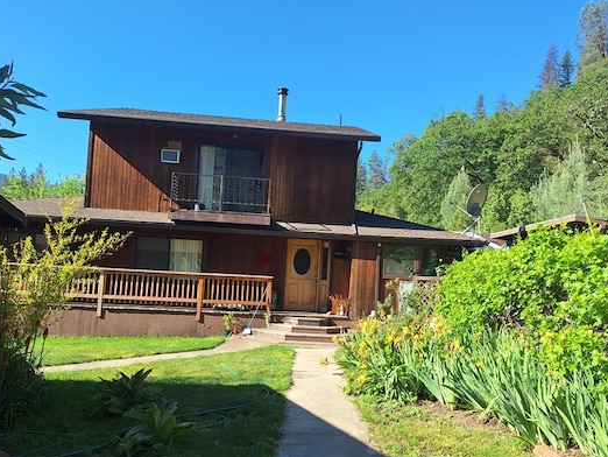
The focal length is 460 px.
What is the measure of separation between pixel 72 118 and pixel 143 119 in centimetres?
241

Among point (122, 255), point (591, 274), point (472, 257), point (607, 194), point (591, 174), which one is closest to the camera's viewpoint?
point (591, 274)

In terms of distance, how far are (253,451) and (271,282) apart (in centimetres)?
968

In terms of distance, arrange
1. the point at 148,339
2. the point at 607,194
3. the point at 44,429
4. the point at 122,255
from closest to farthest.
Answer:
1. the point at 44,429
2. the point at 148,339
3. the point at 122,255
4. the point at 607,194

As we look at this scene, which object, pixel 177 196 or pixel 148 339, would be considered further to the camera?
pixel 177 196

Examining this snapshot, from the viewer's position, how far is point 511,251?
20.2 feet

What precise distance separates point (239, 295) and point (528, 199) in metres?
25.7

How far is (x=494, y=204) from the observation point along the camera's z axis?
34.8m

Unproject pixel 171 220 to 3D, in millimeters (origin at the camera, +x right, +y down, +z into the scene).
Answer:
(-4051, -229, 14219)

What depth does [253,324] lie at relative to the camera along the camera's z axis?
509 inches

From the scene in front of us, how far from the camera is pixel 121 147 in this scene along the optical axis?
1505 centimetres

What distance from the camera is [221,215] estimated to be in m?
14.1

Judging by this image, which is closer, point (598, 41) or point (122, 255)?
point (122, 255)

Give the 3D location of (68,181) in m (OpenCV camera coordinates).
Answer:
(-21.72, -4.33, 42.86)

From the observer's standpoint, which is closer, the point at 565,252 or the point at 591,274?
the point at 591,274

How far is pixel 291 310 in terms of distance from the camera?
14939 millimetres

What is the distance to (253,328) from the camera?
1277 cm

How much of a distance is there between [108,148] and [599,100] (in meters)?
38.8

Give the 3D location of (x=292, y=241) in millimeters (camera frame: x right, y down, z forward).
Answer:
(-365, 446, 15300)

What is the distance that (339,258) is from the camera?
15.1m

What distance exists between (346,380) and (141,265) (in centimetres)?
960

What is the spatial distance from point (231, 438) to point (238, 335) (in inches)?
309

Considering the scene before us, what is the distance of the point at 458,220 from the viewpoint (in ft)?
118
